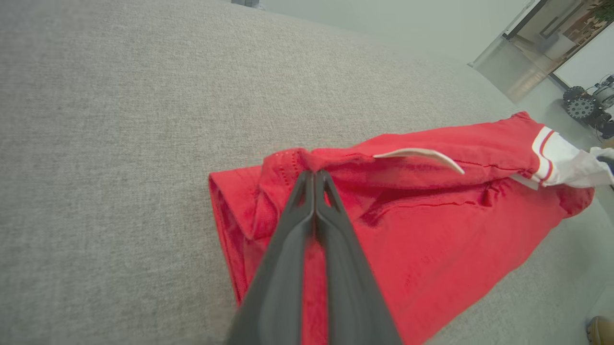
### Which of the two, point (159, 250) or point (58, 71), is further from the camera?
Probably point (58, 71).

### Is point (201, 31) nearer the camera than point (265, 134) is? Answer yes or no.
No.

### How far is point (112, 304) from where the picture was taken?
Close to 9.7 centimetres.

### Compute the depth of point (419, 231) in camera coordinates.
It's roughly 16.6 centimetres from the lens.

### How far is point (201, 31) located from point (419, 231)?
approx 25.9 centimetres

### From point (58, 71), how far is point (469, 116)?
About 43.2 centimetres apart.

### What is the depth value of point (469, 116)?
It's roughly 32.5 centimetres from the lens.

